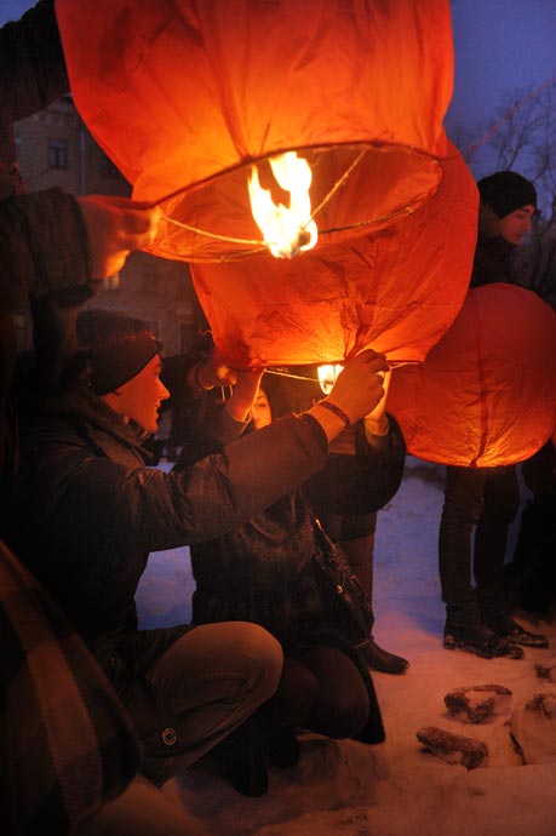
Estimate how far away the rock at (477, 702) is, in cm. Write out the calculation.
Opposite edges: (445, 708), (511, 700)
True size ≈ 29.1 cm
Size in pixels = √((511 - 445)² + (708 - 700)²) = 66 px
Focal length ≈ 650 px
Distance from the camera = focal length · true size / size in pixels = 650 · 29.1 / 66 = 286.6 cm
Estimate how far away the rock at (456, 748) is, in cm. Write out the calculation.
Opposite edges: (416, 736), (487, 759)
True size ≈ 28.2 cm
Size in pixels = √((487 - 416)² + (759 - 736)²) = 75 px
Distance from the camera = focal length · true size / size in pixels = 650 · 28.2 / 75 = 244.4 cm
